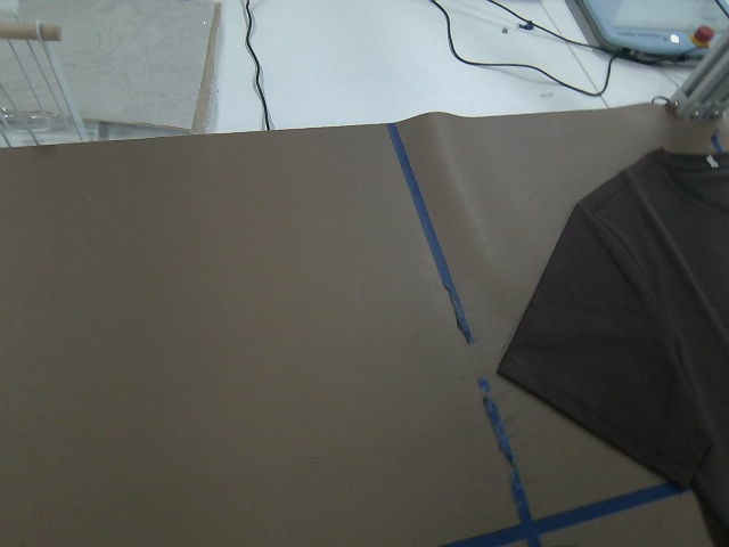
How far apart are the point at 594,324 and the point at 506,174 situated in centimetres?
13.2

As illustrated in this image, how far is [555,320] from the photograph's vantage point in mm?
356

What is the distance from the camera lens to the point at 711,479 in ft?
1.054

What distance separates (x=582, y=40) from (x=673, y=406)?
0.607 m

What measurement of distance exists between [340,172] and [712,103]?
38.2 centimetres

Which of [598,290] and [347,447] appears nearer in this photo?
[347,447]

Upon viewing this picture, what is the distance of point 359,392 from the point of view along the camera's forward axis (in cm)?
29.7

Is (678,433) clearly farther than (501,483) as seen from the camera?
Yes

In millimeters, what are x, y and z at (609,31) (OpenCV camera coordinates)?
(328, -329, 708)

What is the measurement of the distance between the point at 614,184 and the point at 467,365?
0.226 metres

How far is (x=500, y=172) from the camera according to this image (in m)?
0.413

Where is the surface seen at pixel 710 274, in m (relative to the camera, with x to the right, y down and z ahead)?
(0.271, -0.002, 0.415)

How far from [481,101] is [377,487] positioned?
51.8 cm

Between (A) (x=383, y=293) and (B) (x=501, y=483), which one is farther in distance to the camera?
(A) (x=383, y=293)

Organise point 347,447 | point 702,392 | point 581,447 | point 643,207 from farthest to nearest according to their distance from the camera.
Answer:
point 643,207 → point 702,392 → point 581,447 → point 347,447

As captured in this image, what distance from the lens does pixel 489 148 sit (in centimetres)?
42.2

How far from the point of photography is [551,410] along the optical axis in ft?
1.057

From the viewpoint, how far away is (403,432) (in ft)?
0.957

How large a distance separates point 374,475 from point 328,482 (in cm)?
2.4

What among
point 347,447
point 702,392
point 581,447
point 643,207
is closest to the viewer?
point 347,447

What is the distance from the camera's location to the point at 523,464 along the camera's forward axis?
30.0 centimetres

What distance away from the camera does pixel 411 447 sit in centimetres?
28.9

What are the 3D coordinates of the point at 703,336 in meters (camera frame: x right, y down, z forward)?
(0.242, 0.043, 0.378)
